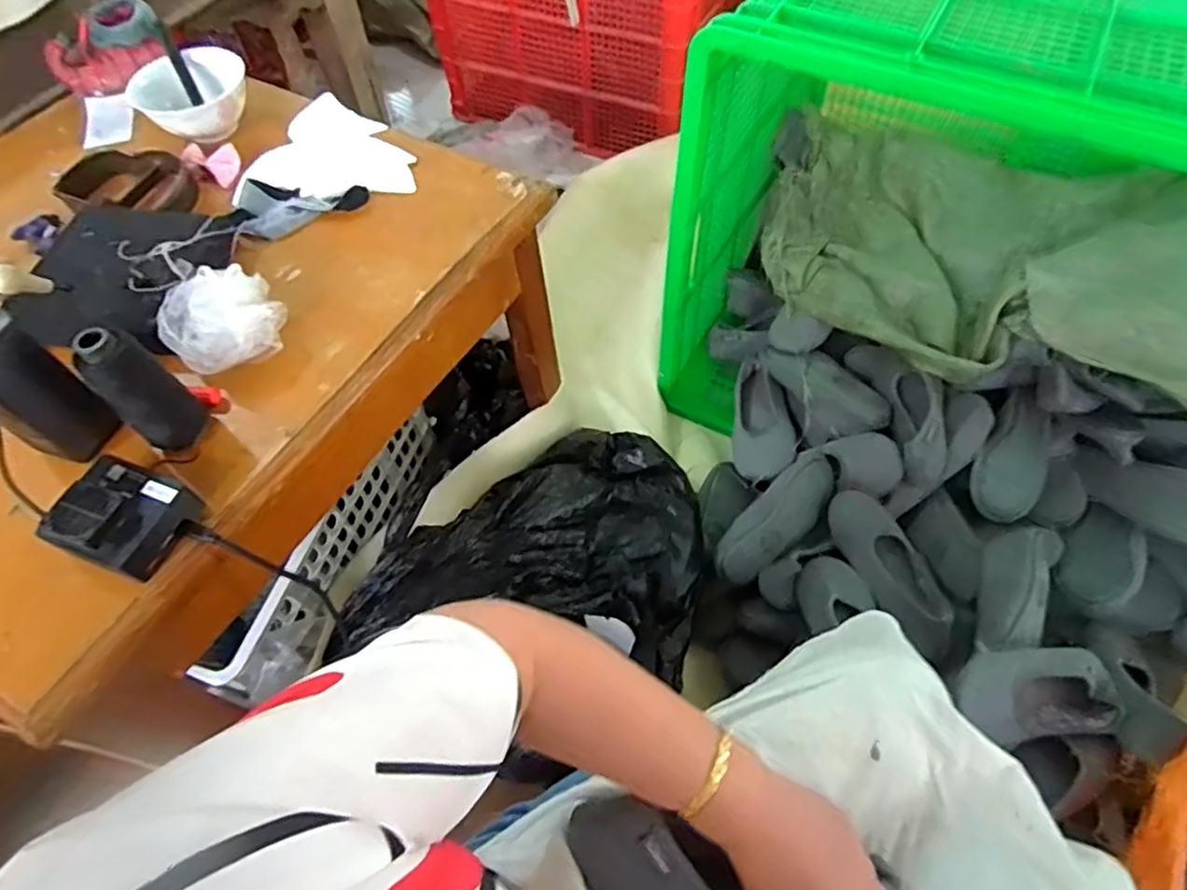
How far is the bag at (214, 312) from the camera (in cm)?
56.1
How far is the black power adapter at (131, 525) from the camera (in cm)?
46.9
